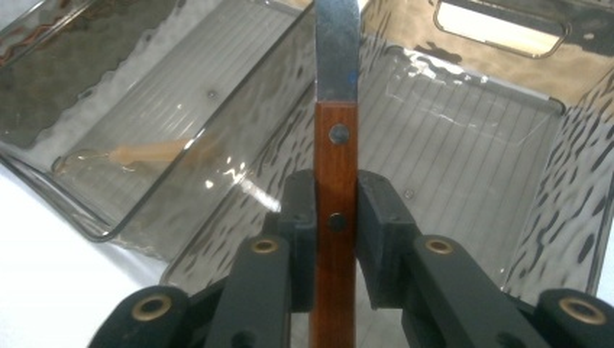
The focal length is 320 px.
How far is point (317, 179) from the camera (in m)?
0.085
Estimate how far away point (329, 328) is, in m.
0.086
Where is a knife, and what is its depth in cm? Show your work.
Position in the image: (333, 218)
Endpoints: (314, 173), (356, 174)
Span in the image = √((356 − 314)² + (174 − 173)²) = 42 px
Actual span ≈ 1.1 cm
Distance = focal length × actual span ÷ span in the image = 320 × 1.1 ÷ 42 = 8.4 cm
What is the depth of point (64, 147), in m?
0.261
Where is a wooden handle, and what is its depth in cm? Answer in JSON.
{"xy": [335, 155], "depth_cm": 8.3}
